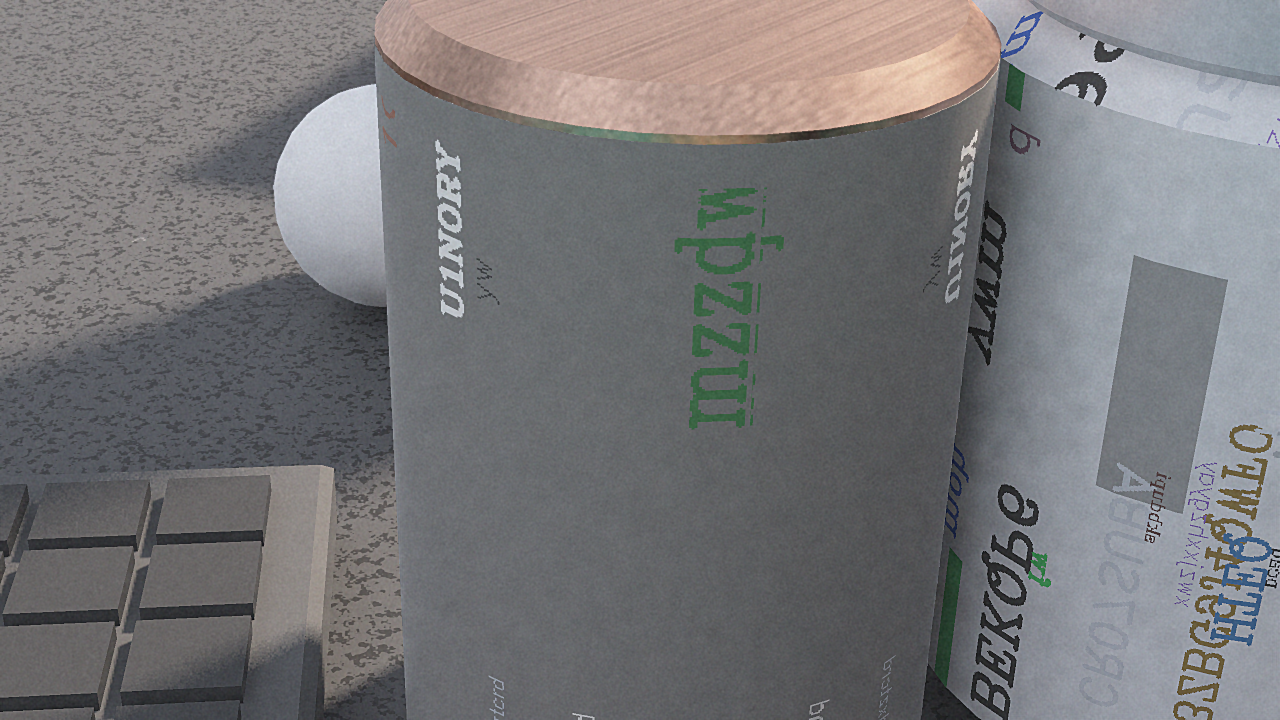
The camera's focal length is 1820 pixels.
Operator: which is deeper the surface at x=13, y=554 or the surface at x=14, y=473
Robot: the surface at x=14, y=473
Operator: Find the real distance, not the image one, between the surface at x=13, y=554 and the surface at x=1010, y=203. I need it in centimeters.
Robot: Around 15.8 centimetres, point to point.
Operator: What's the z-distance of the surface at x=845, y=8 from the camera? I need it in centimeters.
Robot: Close to 21.0 centimetres.
